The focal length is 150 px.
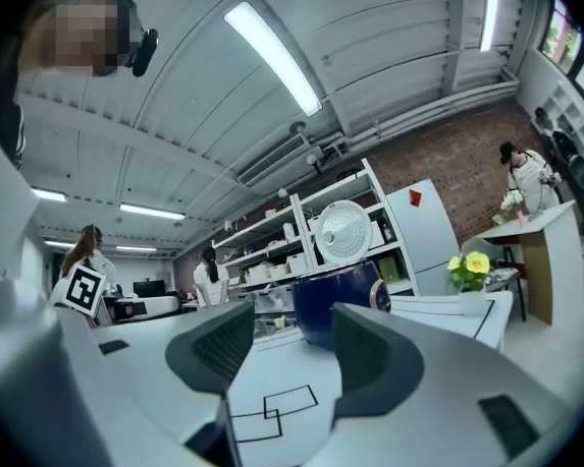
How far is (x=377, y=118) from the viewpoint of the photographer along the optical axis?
1.841 m

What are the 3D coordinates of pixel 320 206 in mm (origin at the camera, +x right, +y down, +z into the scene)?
(404, -388, 2127)

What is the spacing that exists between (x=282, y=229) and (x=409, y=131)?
2.601m

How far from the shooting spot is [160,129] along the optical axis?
122.4 centimetres

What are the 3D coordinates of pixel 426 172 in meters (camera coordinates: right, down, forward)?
(1.817, -0.814, 1.595)

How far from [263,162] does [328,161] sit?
100.8 centimetres

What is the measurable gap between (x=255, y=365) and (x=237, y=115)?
211.7cm

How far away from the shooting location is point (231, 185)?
2.707 m

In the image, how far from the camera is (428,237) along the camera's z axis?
3.800 ft

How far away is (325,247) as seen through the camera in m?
0.668

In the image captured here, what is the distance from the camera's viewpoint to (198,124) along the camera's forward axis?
138.3 cm

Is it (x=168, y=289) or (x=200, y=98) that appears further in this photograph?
(x=168, y=289)

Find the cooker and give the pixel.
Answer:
(343, 300)

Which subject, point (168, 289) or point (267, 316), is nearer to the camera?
point (267, 316)

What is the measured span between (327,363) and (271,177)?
2.377 meters

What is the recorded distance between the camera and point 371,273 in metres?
0.374

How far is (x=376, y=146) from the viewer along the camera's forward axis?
6.484 feet

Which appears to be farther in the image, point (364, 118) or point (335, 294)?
point (364, 118)
